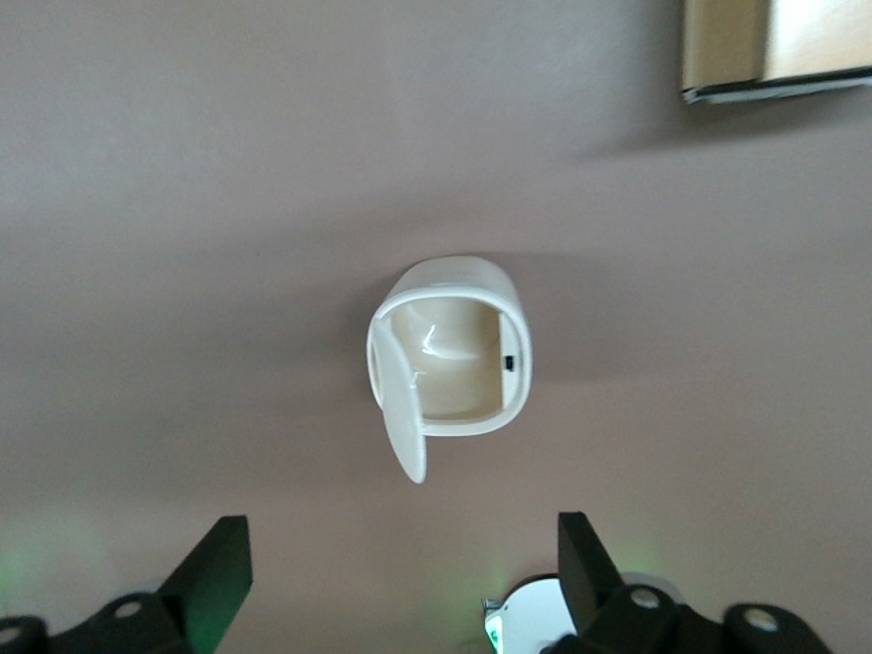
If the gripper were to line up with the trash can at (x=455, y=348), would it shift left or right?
right

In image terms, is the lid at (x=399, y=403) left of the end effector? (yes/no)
yes

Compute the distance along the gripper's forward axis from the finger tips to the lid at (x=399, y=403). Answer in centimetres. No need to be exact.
about 27 centimetres

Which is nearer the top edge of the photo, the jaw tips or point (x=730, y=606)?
the jaw tips

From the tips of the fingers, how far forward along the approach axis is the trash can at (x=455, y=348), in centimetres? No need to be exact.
about 41 centimetres

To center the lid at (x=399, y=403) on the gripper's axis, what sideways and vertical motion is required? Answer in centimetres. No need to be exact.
3 centimetres left, 4 centimetres down

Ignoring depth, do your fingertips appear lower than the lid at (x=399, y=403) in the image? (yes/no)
yes

